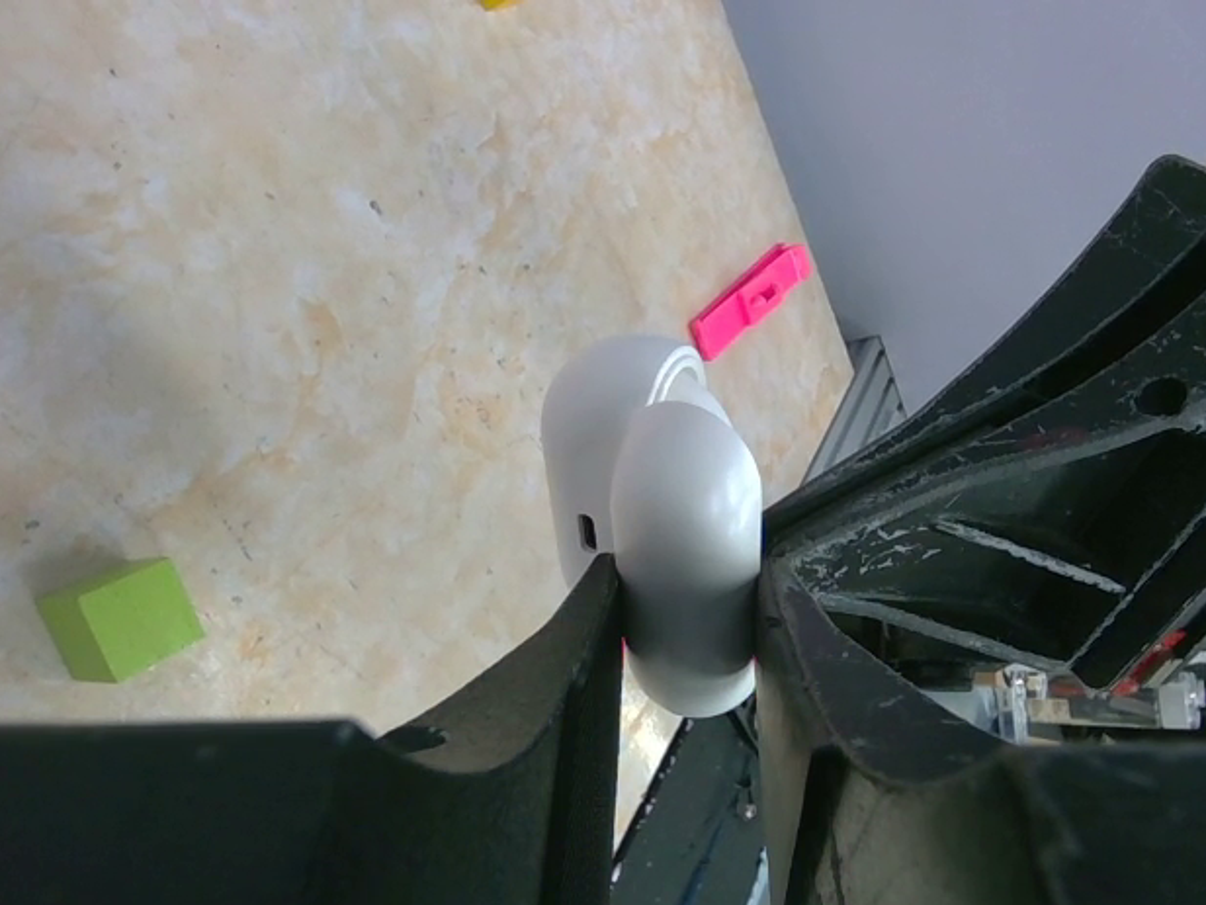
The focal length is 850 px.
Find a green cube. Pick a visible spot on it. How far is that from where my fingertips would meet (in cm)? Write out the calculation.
Where the fingertips would meet: pixel (694, 579), depth ≈ 14.9 cm
Green cube: pixel (118, 620), depth ≈ 21.9 cm
Forward = object depth − fingertip depth = 21.9 − 14.9 = 7.0 cm
Right of the fingertips ≈ -15.1 cm
Down from the fingertips ≈ 2.0 cm
Straight-line distance = √(forward² + right² + down²) = √(7.0² + (-15.1)² + 2.0²) = 16.8 cm
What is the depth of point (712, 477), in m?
0.12
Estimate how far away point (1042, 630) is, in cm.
18.5
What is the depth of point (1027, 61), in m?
0.58
